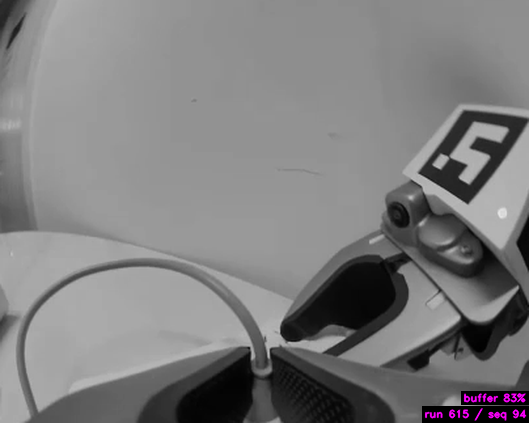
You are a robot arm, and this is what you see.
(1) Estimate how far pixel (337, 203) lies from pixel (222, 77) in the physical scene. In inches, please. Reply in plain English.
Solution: Roughly 9 inches.
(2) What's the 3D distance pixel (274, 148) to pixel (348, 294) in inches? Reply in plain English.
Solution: Looks like 8 inches.
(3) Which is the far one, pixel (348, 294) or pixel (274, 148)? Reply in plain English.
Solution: Pixel (274, 148) is the farther one.
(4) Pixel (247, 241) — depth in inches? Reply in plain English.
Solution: 11 inches.
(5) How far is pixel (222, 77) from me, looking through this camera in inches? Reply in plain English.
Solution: Maybe 10 inches.
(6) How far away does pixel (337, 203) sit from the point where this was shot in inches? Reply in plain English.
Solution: 10 inches from the camera.
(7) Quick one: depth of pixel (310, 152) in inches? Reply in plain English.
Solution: Maybe 10 inches.
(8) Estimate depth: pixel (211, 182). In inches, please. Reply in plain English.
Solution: Around 11 inches.
